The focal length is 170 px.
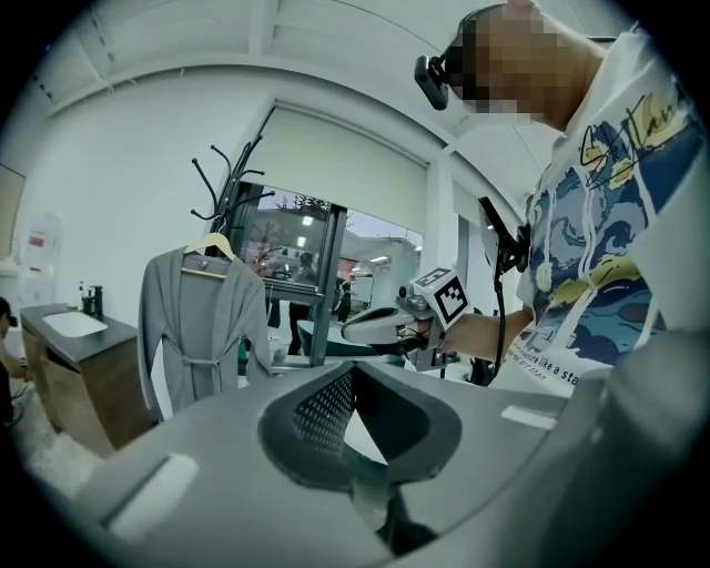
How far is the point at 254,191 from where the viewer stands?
1.000m

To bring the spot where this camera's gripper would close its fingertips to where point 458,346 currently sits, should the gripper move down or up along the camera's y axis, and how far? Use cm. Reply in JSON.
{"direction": "down", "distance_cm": 5.4}

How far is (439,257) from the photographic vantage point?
125.5 centimetres

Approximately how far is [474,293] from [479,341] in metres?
2.076

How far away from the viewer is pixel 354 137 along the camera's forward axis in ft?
3.749

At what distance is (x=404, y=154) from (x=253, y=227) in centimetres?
144.5

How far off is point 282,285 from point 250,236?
16.35 inches

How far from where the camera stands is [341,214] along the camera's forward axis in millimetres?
1157

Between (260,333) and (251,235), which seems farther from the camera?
(251,235)

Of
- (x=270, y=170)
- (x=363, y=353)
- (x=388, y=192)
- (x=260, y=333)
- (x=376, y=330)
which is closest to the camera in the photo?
(x=376, y=330)

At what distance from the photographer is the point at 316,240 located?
1.177m

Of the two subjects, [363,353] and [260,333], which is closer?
[260,333]

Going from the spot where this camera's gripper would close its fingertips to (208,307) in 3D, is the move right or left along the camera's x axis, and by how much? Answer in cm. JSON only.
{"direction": "left", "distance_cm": 53.6}

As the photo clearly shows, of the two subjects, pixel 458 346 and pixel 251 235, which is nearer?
pixel 458 346

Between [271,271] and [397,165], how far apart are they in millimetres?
1375

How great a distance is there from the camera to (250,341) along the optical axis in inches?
22.76

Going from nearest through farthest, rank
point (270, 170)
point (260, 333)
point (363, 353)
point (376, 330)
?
point (376, 330), point (260, 333), point (270, 170), point (363, 353)

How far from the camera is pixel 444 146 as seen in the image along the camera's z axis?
1283 mm

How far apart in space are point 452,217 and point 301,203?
4.214 feet

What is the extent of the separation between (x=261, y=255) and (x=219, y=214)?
0.550 m

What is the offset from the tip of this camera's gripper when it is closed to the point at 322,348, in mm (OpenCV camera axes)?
(-241, 419, 1010)

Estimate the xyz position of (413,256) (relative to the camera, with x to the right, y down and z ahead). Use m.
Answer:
(0.572, -0.249, 1.598)

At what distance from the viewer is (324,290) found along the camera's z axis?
1.122 metres

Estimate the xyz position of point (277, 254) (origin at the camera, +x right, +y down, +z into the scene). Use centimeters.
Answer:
(-53.6, -18.9, 109.1)

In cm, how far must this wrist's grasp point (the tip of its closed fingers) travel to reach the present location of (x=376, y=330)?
11.7

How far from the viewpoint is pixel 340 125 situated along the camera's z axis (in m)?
1.089

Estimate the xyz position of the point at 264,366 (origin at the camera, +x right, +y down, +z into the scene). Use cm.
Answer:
(-37.3, 34.9, 59.6)
